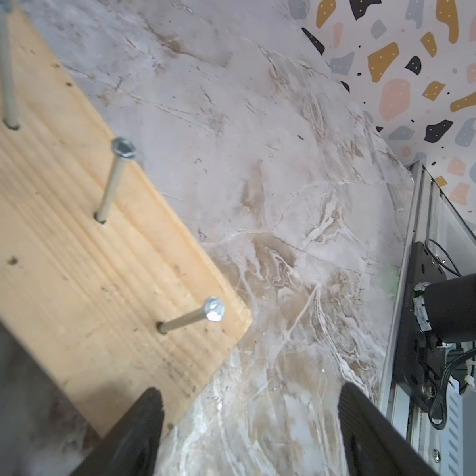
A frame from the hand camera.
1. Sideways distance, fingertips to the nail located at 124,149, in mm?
44 mm left
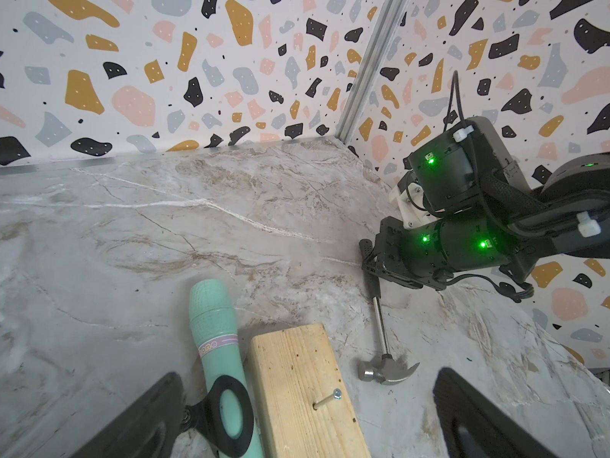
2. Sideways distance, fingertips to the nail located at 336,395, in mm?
25 mm right
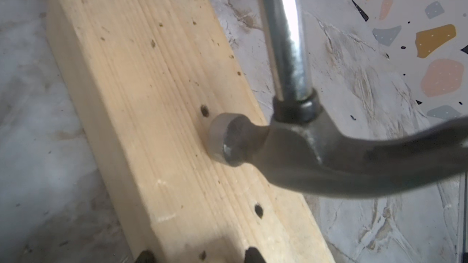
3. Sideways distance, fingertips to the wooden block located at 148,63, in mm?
22 mm left
